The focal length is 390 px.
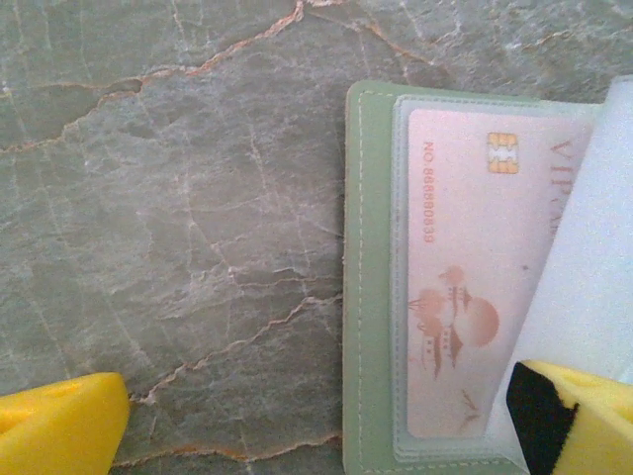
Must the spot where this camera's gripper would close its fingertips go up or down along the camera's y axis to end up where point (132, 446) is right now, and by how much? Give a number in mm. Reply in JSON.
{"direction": "down", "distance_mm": 20}

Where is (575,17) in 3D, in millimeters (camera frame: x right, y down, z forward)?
(84, -71, 124)

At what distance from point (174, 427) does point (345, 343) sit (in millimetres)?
50

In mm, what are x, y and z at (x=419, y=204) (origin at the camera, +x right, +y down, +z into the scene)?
(29, -9, 106)

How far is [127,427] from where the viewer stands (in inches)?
3.97

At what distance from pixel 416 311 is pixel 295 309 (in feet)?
0.11

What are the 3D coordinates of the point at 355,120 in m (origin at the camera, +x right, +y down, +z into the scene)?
(0.012, -0.033, 0.109)

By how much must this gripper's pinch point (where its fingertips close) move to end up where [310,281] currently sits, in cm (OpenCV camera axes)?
(-0.2, -2.3, 1.5)

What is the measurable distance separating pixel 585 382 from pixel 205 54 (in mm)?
125

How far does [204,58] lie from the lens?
114 mm

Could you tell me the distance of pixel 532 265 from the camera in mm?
103

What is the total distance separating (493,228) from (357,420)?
0.207ft

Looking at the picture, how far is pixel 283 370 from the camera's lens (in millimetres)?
105

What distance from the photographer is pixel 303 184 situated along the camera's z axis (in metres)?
0.11

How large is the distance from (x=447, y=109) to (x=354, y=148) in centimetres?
2.8

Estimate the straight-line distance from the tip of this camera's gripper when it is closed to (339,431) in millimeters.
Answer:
21

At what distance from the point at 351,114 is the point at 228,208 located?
0.143ft

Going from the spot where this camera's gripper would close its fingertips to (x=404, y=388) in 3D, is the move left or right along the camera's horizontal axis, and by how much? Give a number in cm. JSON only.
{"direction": "right", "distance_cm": 2.4}

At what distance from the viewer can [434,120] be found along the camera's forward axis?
0.11 meters

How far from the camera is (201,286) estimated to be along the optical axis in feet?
0.35

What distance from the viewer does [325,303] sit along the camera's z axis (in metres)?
0.11

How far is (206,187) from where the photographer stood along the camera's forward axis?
0.360ft
